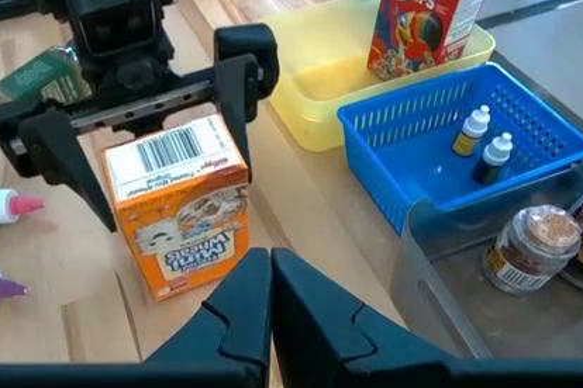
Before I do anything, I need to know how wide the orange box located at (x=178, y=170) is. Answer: approximately 0.070m
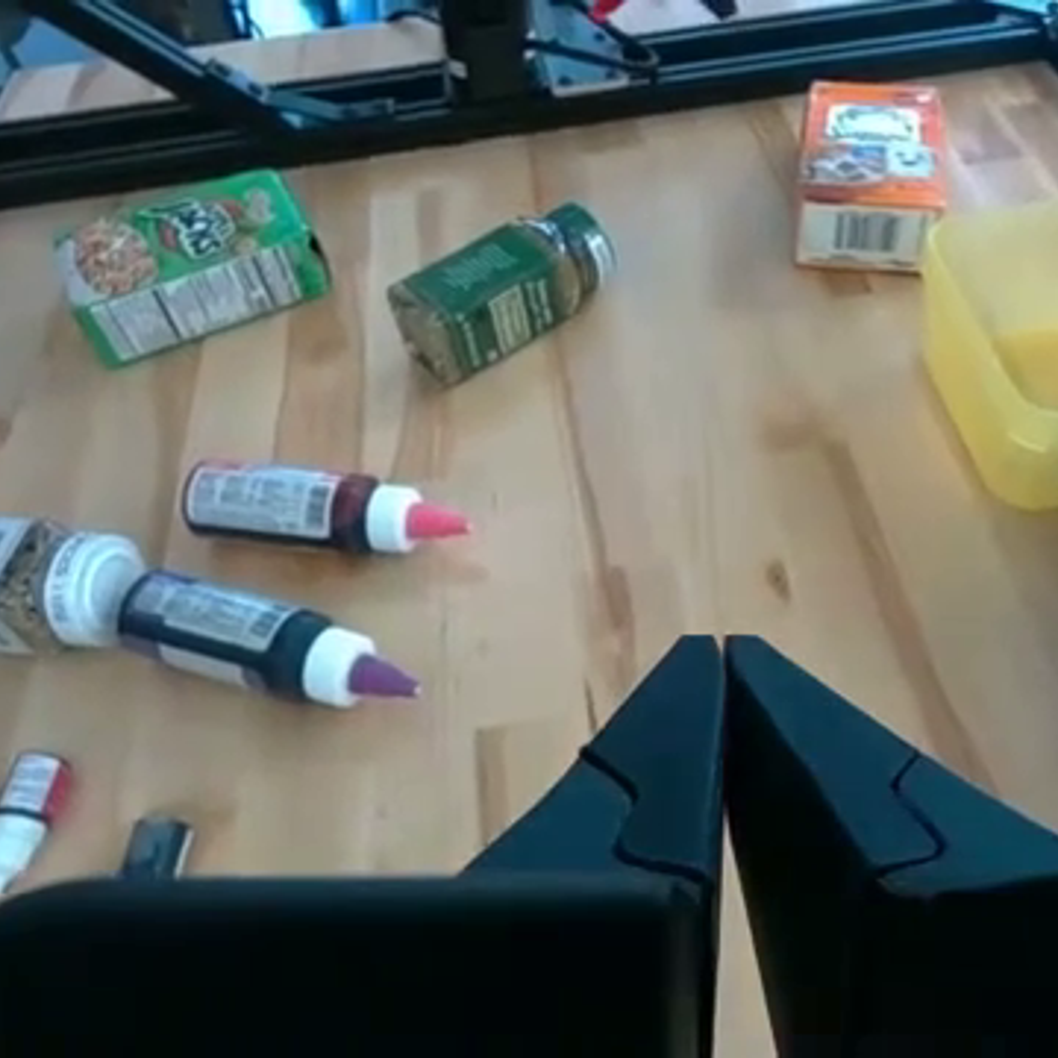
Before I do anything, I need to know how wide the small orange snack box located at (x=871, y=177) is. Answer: approximately 0.073m
